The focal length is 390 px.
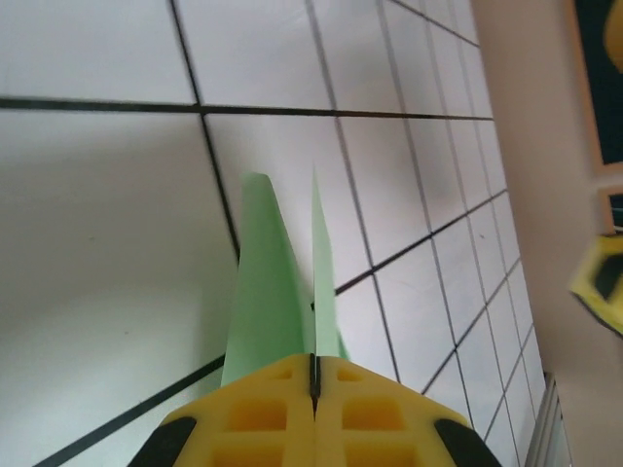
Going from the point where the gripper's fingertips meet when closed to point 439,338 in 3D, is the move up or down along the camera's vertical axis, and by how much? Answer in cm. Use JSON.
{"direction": "down", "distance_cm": 4.8}

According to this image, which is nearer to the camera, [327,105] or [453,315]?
[327,105]

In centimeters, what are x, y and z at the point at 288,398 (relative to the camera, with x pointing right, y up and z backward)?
(-0.4, -3.0, -7.0)

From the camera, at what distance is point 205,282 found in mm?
150

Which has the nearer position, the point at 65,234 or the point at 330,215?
the point at 65,234

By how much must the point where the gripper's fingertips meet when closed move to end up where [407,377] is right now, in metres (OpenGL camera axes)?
(0.065, -0.062, -0.166)

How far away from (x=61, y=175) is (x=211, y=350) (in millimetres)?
80

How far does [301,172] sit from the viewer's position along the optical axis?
203mm

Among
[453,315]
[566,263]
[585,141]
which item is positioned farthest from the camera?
[566,263]

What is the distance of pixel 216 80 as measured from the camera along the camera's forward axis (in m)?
0.167

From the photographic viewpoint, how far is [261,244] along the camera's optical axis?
175mm

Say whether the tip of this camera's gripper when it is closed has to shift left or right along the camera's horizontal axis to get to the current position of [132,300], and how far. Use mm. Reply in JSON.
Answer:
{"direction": "left", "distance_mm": 60}

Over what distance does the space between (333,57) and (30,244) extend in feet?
0.654

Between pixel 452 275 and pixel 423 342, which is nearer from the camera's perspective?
pixel 423 342

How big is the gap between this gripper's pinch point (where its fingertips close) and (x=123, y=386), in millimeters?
69

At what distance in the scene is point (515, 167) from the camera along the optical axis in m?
0.582

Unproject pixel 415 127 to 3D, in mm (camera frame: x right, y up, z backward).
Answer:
(89, 91, -323)

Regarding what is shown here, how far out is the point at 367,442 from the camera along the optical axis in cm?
5.7

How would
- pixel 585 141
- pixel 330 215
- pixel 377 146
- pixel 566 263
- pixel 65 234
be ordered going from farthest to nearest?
pixel 566 263, pixel 585 141, pixel 377 146, pixel 330 215, pixel 65 234

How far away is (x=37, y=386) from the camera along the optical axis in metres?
0.105

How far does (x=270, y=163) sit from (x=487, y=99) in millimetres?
454

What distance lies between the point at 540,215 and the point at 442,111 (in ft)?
1.007

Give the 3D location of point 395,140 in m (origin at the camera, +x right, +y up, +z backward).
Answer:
(0.065, 0.072, -0.293)

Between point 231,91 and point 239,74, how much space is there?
1.2cm

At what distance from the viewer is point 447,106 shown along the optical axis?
39.4 centimetres

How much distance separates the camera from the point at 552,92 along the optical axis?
0.539 m
